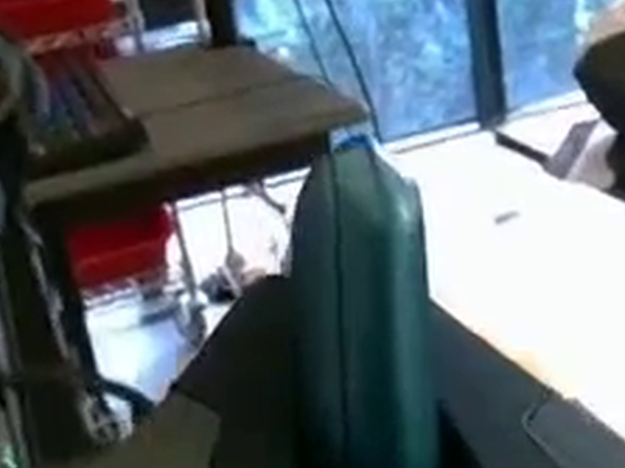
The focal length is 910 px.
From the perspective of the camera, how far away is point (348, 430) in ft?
0.238

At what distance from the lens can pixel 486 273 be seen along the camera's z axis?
2712 mm

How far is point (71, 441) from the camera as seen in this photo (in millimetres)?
521

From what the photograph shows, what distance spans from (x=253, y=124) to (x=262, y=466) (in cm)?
91.7

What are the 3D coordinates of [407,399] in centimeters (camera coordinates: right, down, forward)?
(0.7, 1.3, 7.3)

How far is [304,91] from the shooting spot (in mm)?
1074

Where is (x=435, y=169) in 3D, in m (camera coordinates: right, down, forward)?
(0.476, -0.255, 3.545)

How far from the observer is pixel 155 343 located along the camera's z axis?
2.343 metres

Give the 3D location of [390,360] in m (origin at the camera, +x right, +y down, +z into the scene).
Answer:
(0.006, 0.010, 0.073)

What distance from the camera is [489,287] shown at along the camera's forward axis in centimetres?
264.1

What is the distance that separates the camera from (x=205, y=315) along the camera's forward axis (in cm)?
240.5

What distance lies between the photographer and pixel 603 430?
0.072 m

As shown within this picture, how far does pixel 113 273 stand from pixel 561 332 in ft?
3.781

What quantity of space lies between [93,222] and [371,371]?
0.831 m

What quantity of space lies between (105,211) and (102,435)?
0.382m

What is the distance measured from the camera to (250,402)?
0.074 meters

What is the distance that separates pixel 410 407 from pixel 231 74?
1.134 metres

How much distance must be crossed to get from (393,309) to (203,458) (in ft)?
0.064
